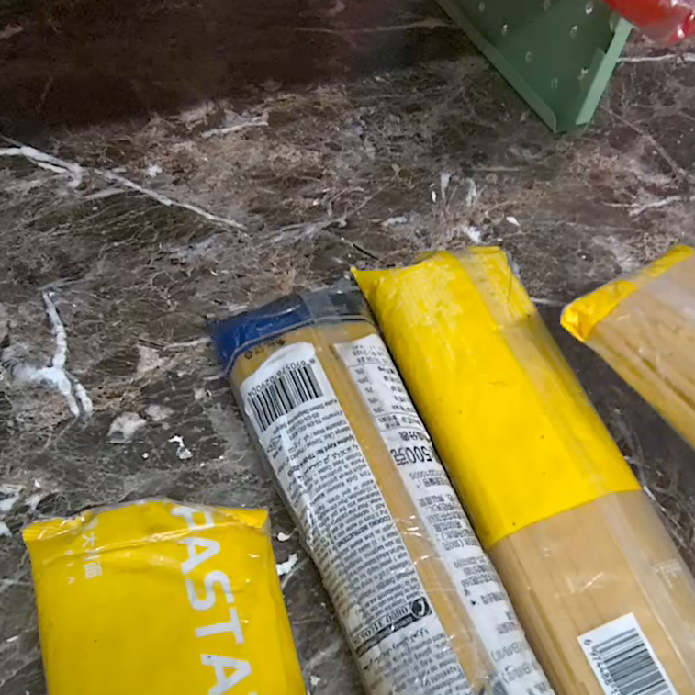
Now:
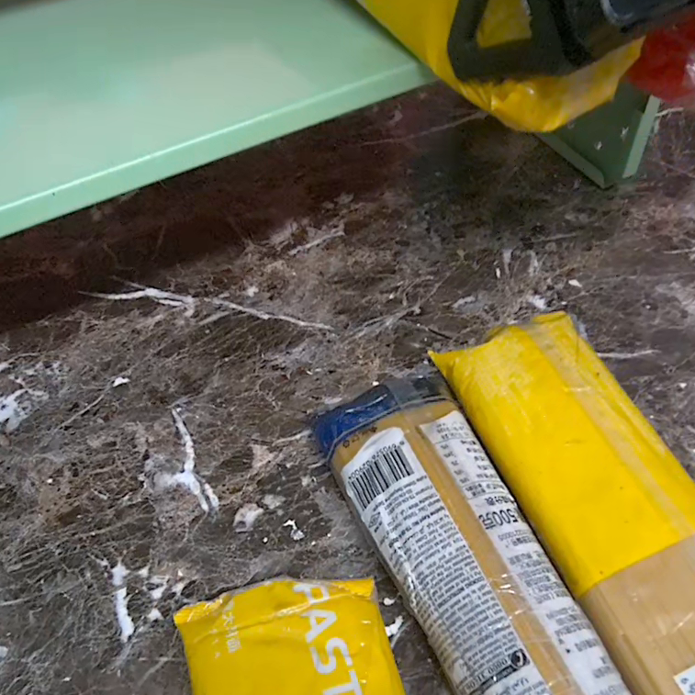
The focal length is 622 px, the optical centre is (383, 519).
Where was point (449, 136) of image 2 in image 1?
[394, 39]
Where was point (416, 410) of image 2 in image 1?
[331, 327]
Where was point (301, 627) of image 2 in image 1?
[177, 556]
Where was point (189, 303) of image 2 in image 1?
[75, 172]
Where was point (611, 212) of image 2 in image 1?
[556, 153]
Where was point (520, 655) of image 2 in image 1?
[422, 604]
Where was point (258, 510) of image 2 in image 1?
[140, 420]
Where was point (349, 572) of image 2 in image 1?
[241, 501]
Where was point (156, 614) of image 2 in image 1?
[2, 529]
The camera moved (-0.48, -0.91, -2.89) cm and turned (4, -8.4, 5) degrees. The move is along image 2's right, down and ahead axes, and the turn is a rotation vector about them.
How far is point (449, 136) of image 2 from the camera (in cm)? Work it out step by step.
Same point in image 1: (394, 39)
Lens distortion: small, but non-square pixels can throw off triangulation
Estimated depth ≈ 48.9 cm
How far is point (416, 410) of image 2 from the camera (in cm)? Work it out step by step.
Same point in image 1: (331, 327)
Lens distortion: small, but non-square pixels can throw off triangulation
Estimated depth ≈ 31.6 cm
